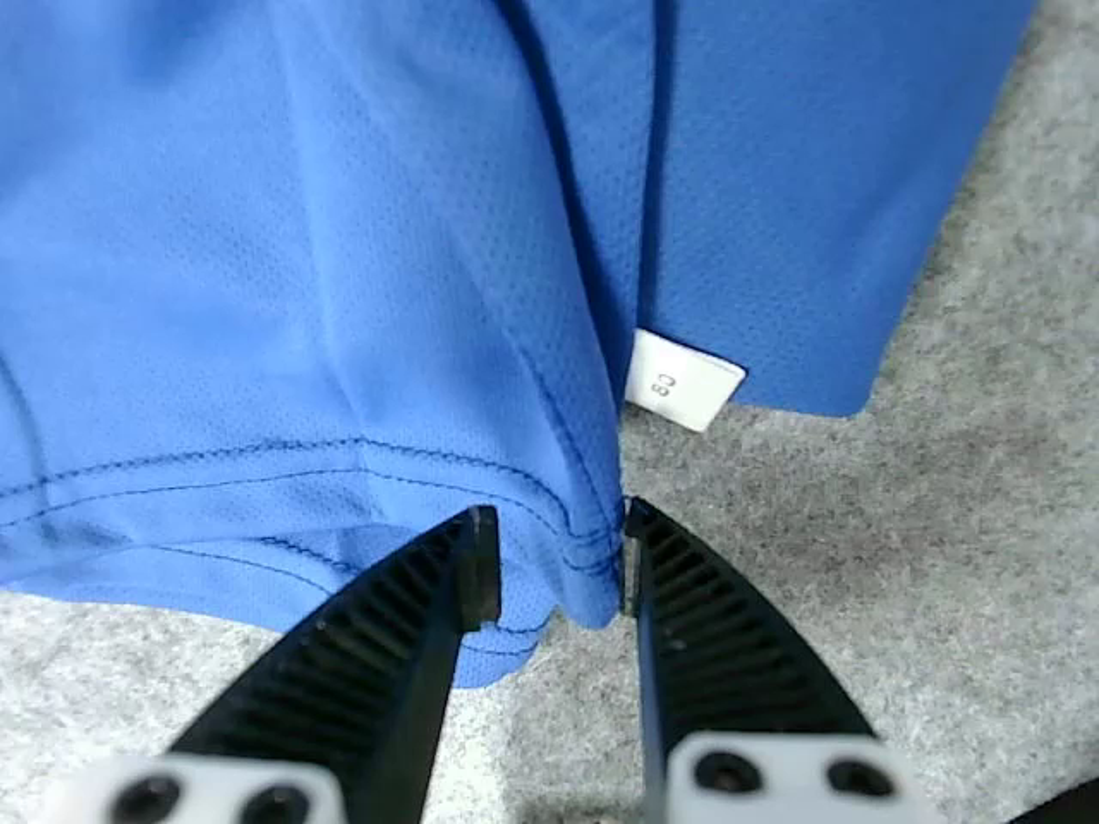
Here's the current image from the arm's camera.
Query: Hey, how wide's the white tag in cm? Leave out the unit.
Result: 1.8
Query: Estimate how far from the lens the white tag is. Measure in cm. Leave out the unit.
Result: 13.7
